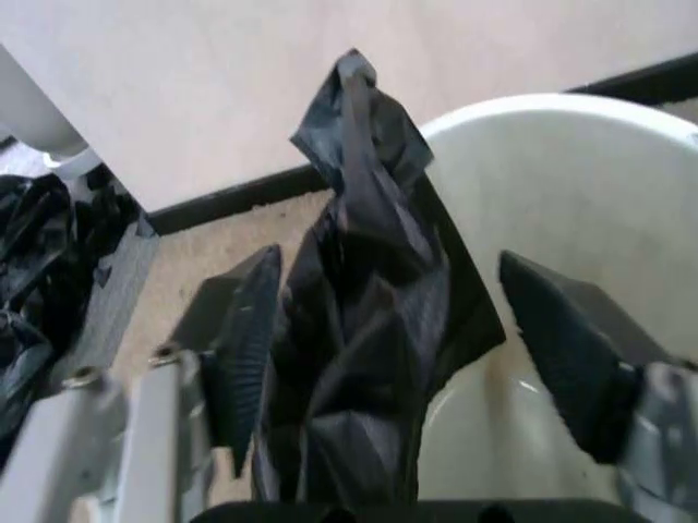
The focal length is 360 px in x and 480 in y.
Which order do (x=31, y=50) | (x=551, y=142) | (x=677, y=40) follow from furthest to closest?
(x=31, y=50), (x=677, y=40), (x=551, y=142)

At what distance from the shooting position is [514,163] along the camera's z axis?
24.9cm

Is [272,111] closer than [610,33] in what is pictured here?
No

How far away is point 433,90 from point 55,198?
950 mm

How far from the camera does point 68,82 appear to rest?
1.973ft

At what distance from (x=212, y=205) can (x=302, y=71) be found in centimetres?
32.9

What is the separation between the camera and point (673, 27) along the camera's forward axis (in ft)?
1.426

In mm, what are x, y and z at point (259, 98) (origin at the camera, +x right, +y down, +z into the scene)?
(-140, -203, 576)

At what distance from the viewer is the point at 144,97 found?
601mm

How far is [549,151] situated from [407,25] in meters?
0.310

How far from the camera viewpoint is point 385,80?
0.528 m

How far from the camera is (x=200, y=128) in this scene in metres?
0.628

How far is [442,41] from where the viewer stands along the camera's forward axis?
48.3 cm

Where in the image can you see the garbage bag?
(364, 372)

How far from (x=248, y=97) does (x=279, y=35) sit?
105mm

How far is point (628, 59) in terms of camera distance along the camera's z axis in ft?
1.525

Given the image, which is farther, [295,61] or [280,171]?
[280,171]

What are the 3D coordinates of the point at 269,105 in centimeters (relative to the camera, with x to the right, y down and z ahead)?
(-12.4, -19.7, 58.2)
